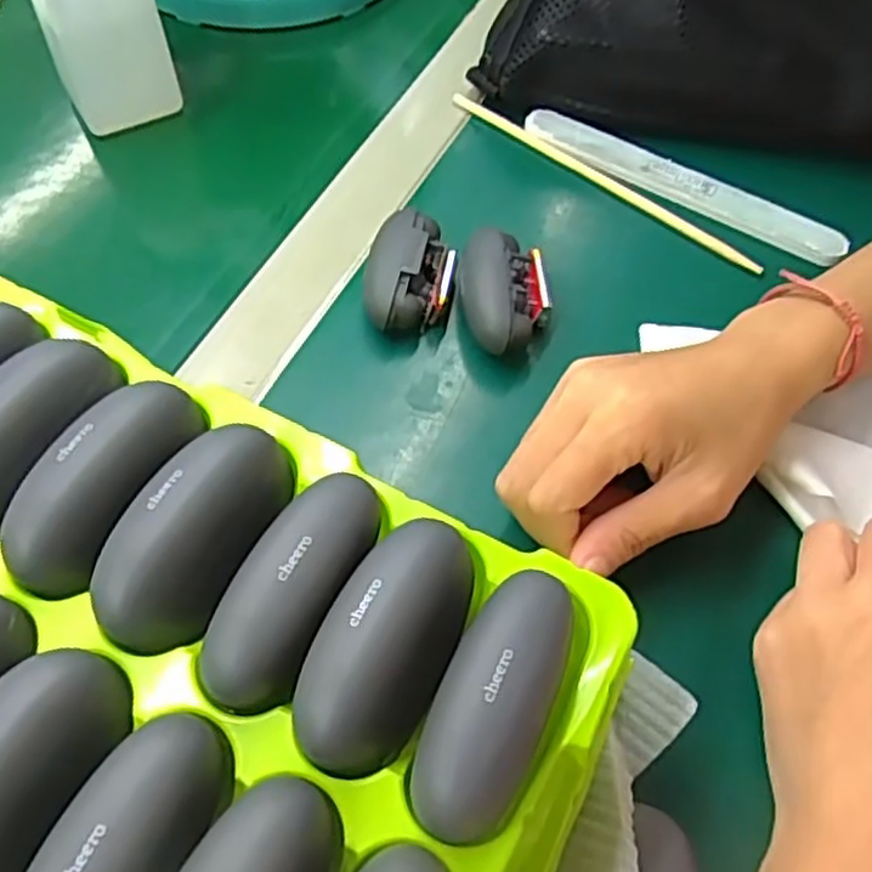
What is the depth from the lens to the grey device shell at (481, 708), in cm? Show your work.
Edge pixels: (546, 573), (439, 841)
True span across the view ≈ 7.0 cm
Span in the image = √((546 − 439)² + (841 − 573)²) = 289 px
Focal length ≈ 830 px
Distance = focal length × true span / span in the image = 830 × 7.0 / 289 = 20.1 cm
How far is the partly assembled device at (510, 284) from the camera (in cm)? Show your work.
Edge pixels: (498, 229), (498, 356)
True span across the view ≈ 5.8 cm
Span in the image = 356 − 229 = 127 px
Distance = focal length × true span / span in the image = 830 × 5.8 / 127 = 37.9 cm
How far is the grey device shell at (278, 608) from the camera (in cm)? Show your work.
Edge pixels: (351, 474), (222, 709)
True span across the view ≈ 7.0 cm
Span in the image = √((351 − 222)² + (709 − 474)²) = 268 px
Distance = focal length × true span / span in the image = 830 × 7.0 / 268 = 21.7 cm
